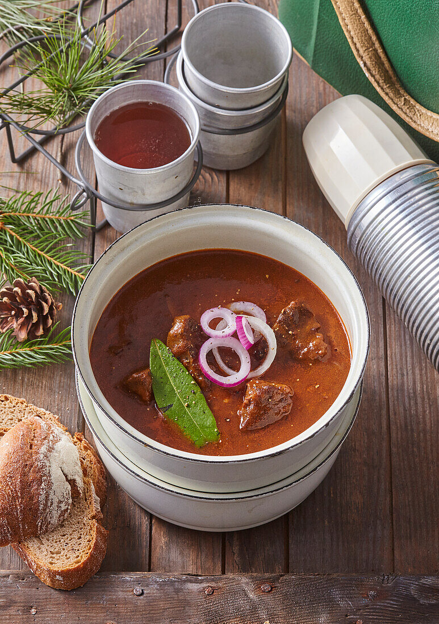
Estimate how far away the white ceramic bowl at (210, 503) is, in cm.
85.2
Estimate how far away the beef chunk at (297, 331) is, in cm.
86.2
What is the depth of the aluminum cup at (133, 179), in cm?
93.4
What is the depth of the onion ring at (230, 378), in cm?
85.5
